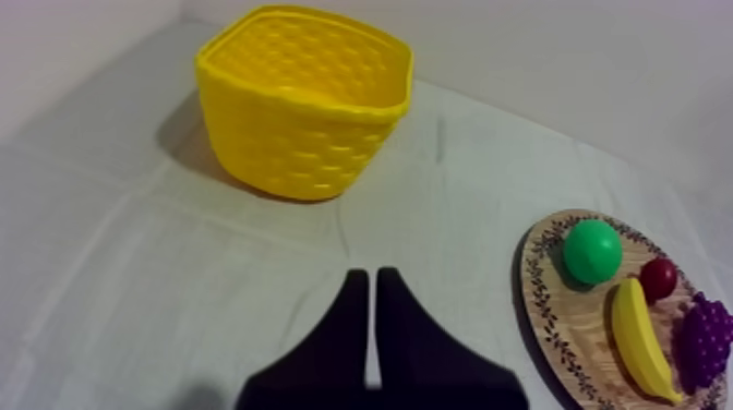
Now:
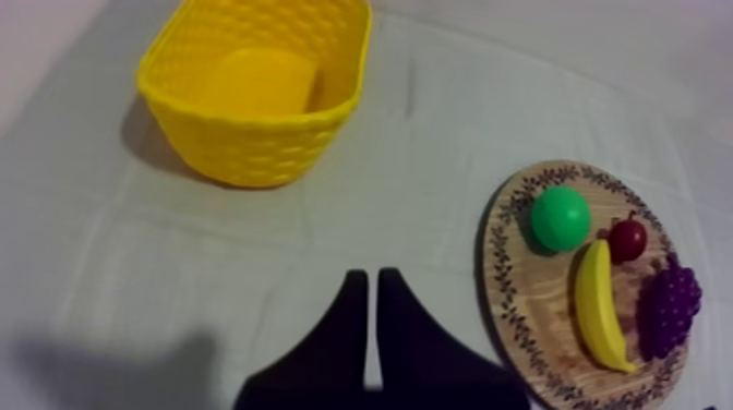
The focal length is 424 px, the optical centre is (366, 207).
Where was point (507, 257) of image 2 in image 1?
[545, 287]
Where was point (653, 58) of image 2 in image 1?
[661, 127]
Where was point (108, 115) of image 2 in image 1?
[144, 120]
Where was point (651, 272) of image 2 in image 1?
[680, 314]
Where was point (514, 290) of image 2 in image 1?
[554, 317]
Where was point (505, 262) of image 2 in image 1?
[543, 291]
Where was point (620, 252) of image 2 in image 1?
[652, 290]
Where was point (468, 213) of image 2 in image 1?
[502, 247]
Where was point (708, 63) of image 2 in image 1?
[711, 129]
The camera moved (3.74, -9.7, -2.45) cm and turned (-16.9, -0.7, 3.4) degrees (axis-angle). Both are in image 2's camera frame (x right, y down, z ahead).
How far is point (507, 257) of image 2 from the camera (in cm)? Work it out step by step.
In image 1: (545, 287)
Lens distortion: too large to triangulate
Estimated depth ≈ 40.9 cm
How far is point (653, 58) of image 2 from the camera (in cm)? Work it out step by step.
In image 1: (661, 127)
Lens distortion: too large to triangulate
Estimated depth ≈ 57.7 cm
